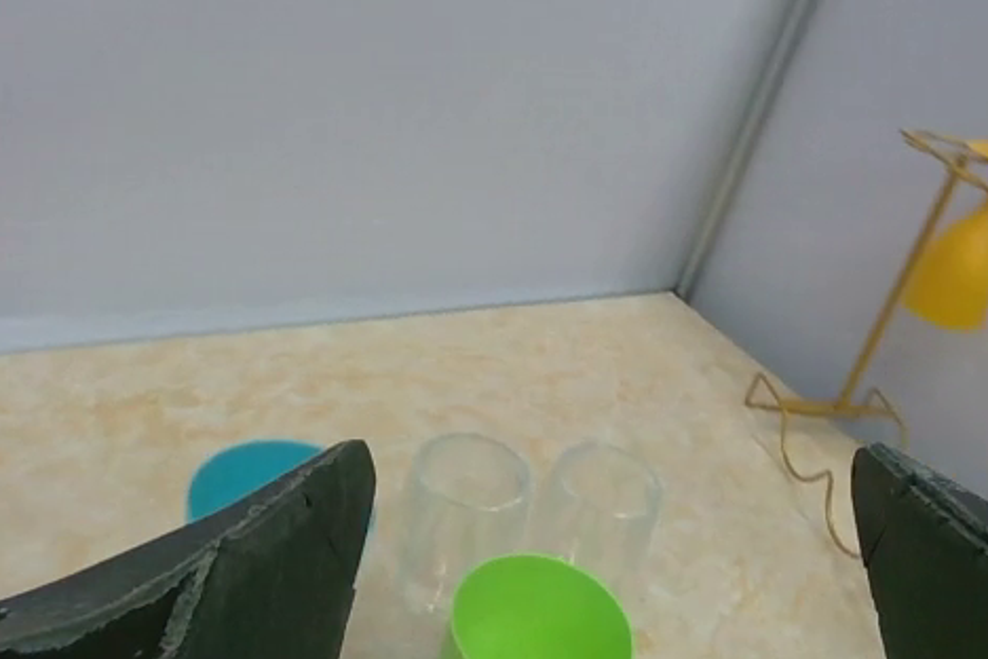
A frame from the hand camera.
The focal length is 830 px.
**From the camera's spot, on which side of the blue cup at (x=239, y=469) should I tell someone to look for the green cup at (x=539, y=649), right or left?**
right

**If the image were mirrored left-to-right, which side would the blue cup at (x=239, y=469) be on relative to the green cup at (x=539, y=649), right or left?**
right

